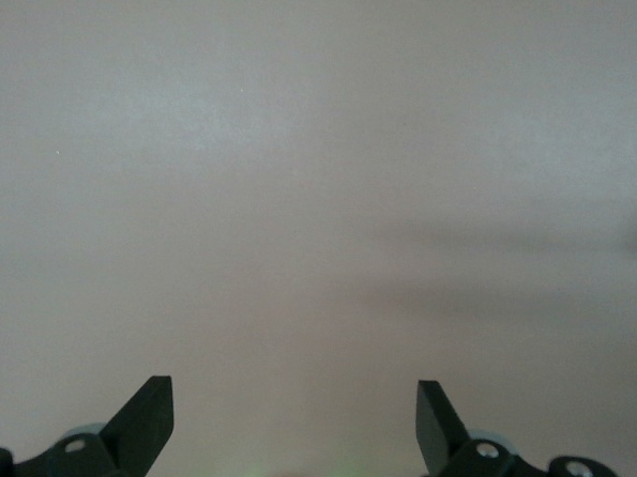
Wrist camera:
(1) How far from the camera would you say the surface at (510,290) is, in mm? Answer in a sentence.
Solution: Relative to the camera, the surface at (510,290) sits at a depth of 633 mm.
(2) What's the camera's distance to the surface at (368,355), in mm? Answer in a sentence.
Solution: Relative to the camera, the surface at (368,355) sits at a depth of 658 mm.
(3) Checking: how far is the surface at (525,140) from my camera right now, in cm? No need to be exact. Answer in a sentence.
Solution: The surface at (525,140) is at a depth of 60 cm.
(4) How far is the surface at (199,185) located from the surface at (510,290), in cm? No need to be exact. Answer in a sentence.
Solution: The vector from the surface at (199,185) to the surface at (510,290) has a length of 50 cm.
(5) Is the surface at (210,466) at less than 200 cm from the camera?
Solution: Yep
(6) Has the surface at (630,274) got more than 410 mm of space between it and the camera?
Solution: Yep
